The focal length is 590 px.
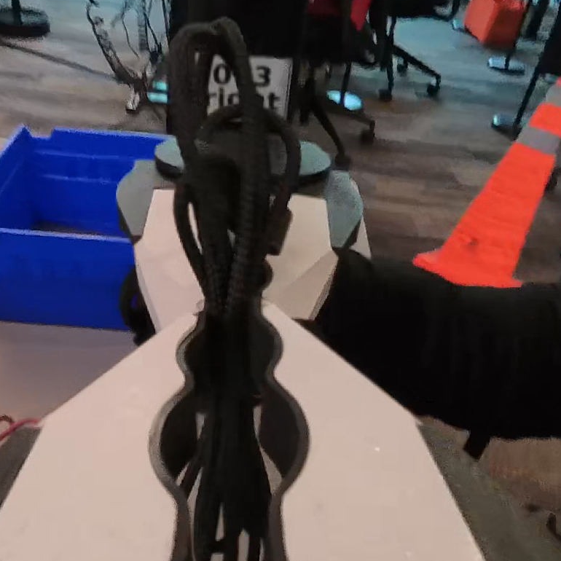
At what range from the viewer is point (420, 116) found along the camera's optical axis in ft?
11.193

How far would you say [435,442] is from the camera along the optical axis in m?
0.091

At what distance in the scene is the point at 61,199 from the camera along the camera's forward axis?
65.7cm

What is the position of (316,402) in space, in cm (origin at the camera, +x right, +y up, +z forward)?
(0.6, -2.2, 9.9)

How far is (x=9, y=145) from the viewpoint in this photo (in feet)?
1.922

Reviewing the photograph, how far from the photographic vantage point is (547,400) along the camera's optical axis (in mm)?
402

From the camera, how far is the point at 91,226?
67.2 centimetres

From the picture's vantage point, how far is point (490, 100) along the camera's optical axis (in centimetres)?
379.0

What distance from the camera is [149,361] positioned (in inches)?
4.24

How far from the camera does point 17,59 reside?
3.286 meters
